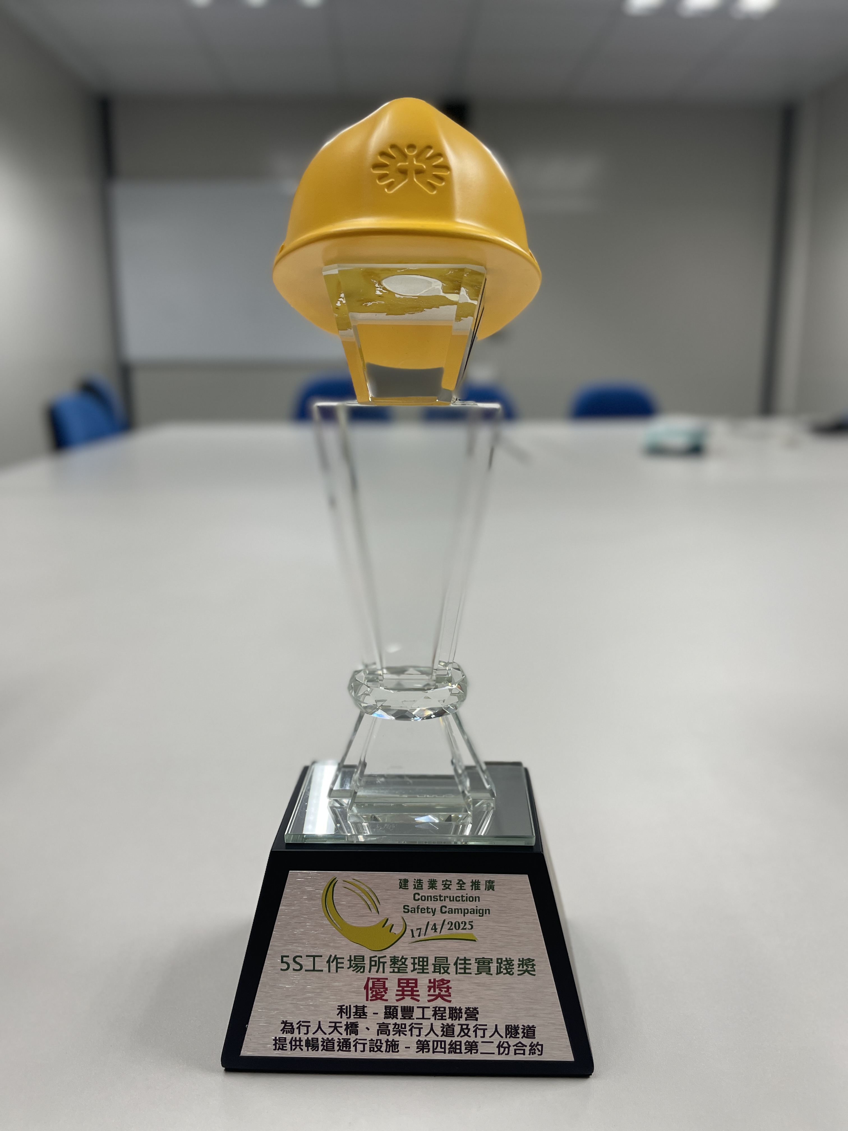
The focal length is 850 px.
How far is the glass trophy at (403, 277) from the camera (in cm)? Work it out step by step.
Opposite edges: (427, 103), (409, 1071)
True size ≈ 34.7 cm
Size in the image = sqrt((427 - 409)^2 + (1071 - 103)^2) = 968 px
Distance = focal length * true size / size in the image = 850 * 34.7 / 968 = 30.5 cm
